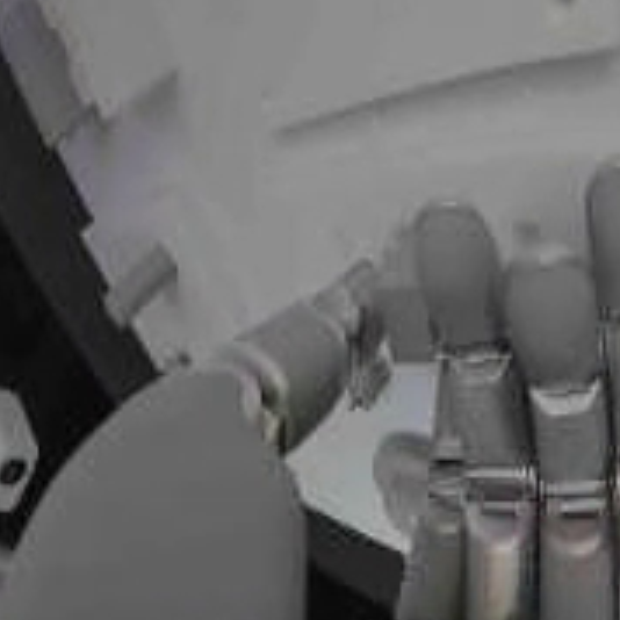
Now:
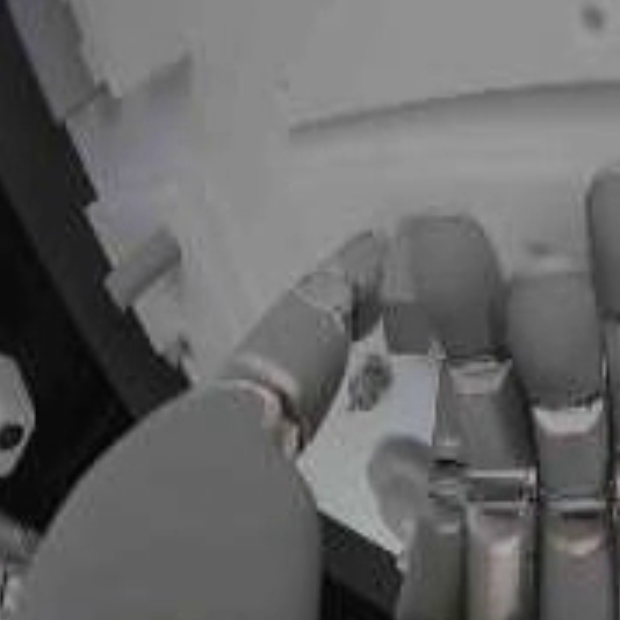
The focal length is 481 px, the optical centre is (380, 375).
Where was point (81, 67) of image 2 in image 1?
[71, 91]
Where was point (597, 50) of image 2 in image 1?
[569, 24]
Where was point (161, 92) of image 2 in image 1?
[150, 109]
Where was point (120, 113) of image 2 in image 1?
[110, 133]
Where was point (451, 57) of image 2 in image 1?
[428, 47]
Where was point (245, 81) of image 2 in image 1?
[231, 91]
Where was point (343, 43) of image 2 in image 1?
[323, 44]
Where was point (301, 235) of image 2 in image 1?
[293, 238]
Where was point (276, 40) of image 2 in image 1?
[258, 46]
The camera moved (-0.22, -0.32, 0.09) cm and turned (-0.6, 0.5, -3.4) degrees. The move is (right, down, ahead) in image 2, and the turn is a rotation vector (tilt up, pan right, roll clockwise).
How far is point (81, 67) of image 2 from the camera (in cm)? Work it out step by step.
In image 1: (71, 91)
Lens distortion: too large to triangulate
Estimated depth: about 17.8 cm
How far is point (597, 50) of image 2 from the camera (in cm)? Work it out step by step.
In image 1: (569, 24)
Lens distortion: too large to triangulate
Estimated depth: about 8.1 cm
